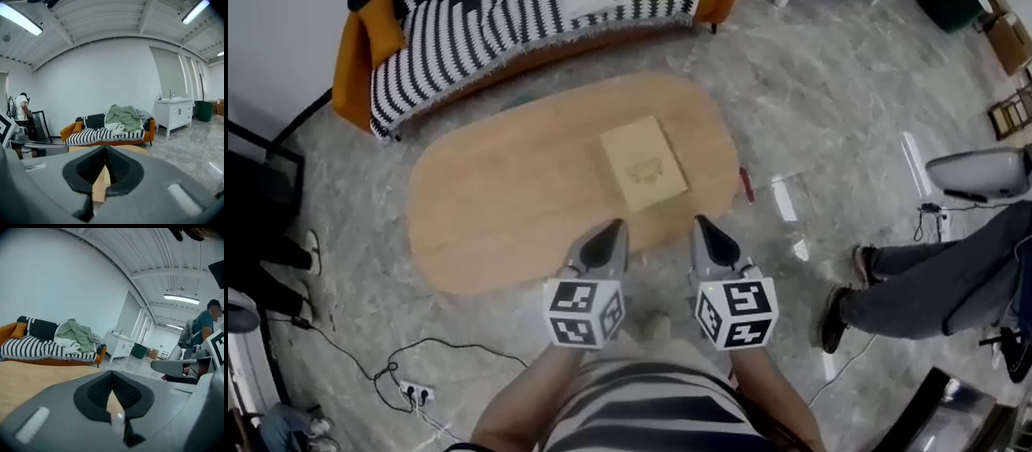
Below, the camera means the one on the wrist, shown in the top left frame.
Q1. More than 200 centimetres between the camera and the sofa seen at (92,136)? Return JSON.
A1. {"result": false}

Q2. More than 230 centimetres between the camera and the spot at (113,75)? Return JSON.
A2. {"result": false}

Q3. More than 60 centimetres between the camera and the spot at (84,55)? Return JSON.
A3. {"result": true}

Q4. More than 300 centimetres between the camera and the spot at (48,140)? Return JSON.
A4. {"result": false}

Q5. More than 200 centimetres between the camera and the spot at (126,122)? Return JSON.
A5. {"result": false}

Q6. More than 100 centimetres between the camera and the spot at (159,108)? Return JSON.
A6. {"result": true}

